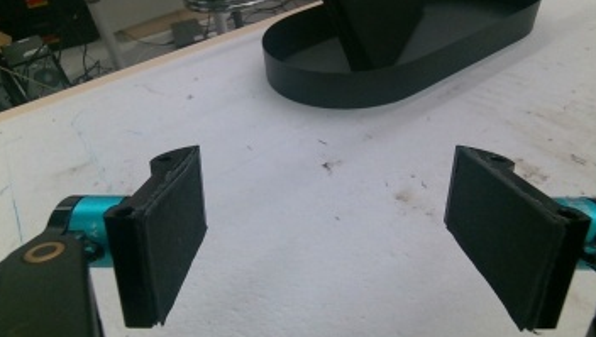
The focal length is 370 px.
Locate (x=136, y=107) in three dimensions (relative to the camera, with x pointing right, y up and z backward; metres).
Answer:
(-0.142, 0.053, -0.319)

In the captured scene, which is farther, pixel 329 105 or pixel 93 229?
pixel 329 105

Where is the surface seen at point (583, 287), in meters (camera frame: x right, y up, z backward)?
(0.120, -0.050, -0.155)

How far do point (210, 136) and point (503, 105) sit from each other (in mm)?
214

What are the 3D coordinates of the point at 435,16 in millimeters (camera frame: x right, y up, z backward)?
(154, 171, -410)

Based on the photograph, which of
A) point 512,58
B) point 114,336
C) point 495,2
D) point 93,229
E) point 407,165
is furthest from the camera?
point 495,2

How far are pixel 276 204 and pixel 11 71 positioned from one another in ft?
5.019

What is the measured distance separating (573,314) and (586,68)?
0.758ft

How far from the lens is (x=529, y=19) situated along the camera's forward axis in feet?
1.086

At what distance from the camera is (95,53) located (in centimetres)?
213.8

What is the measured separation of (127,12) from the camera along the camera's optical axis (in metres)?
1.687

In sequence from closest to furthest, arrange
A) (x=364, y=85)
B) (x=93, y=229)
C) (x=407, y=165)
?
(x=93, y=229) < (x=407, y=165) < (x=364, y=85)

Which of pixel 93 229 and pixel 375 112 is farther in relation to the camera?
pixel 375 112

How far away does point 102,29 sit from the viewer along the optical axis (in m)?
1.549

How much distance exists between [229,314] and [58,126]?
24.8 centimetres

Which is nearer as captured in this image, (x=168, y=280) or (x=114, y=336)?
(x=168, y=280)

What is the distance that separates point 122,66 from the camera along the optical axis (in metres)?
1.660

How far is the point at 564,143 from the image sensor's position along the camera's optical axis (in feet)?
0.743

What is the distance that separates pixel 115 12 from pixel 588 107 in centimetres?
186.8

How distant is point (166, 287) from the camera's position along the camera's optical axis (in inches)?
3.09

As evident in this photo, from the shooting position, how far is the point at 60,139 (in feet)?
0.957

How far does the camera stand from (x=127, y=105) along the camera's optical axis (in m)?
0.322

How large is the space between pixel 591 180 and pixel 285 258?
0.172 metres
